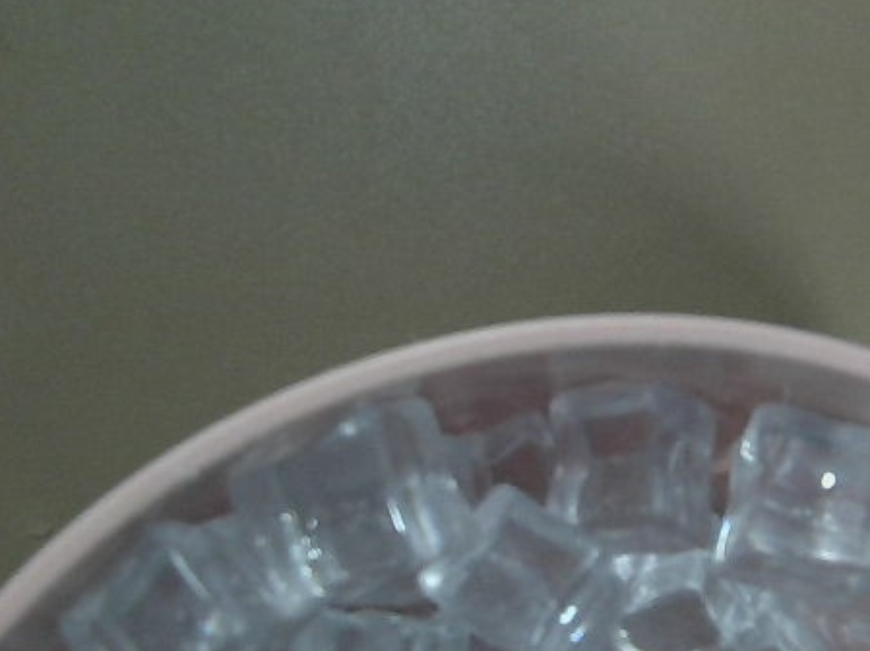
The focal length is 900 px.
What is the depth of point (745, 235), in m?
0.204
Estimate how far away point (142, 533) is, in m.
0.105
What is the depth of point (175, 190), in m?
0.187
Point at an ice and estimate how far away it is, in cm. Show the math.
Position in the image: (634, 444)
Endpoints: (555, 467), (710, 467)
Size in pixels = 710 - 555 = 155 px
True size ≈ 2.4 cm
Distance from the camera = focal length × true size / size in pixels = 900 × 2.4 / 155 = 13.9 cm
